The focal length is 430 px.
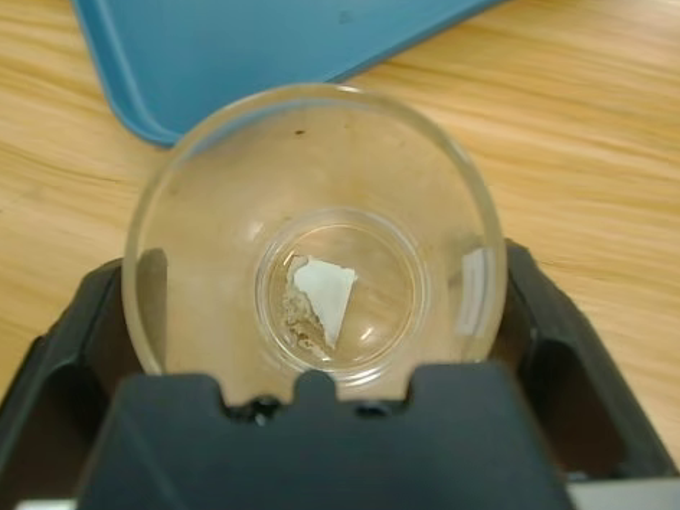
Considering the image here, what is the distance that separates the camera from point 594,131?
162 mm

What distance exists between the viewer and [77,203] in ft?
0.587

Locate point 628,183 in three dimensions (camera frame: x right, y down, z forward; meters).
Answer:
(0.101, -0.025, 0.158)

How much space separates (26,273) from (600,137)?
0.768ft

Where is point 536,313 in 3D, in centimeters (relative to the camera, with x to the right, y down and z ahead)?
(3.9, 1.2, 8.7)

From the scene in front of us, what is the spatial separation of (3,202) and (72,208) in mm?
36

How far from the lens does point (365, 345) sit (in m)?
0.150

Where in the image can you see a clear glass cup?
[319, 244]

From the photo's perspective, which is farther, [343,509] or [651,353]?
[651,353]

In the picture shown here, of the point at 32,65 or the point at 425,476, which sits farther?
the point at 32,65

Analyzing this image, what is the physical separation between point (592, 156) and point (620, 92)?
25 mm

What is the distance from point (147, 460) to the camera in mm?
46

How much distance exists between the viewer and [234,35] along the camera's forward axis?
0.182 metres

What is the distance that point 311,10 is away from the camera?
0.587 feet

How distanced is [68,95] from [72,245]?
0.068 meters

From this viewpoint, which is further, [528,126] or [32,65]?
[32,65]

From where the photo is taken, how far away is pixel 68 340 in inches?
3.09

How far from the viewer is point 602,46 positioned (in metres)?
0.166
